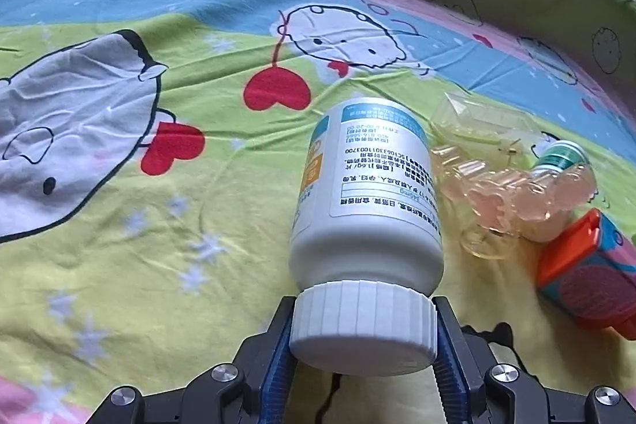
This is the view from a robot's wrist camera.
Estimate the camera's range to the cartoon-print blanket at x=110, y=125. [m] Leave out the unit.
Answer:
0.147
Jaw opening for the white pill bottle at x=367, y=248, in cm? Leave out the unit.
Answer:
4.6
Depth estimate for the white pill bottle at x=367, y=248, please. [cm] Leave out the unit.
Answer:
9.7
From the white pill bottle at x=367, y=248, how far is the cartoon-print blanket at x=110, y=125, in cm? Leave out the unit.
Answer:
15.2
